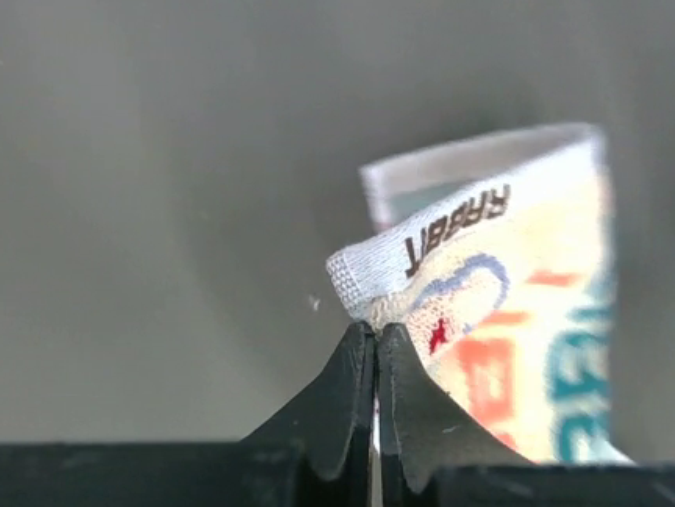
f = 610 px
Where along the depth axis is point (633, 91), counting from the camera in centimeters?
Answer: 28.0 centimeters.
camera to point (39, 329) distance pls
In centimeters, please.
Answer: 25.2 centimeters.
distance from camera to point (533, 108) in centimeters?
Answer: 27.4 centimeters.
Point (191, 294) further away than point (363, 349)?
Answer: Yes.
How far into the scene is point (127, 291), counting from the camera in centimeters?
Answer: 25.6 centimeters.
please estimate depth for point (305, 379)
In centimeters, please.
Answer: 26.7 centimeters.
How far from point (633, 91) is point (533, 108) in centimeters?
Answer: 5.2 centimeters.
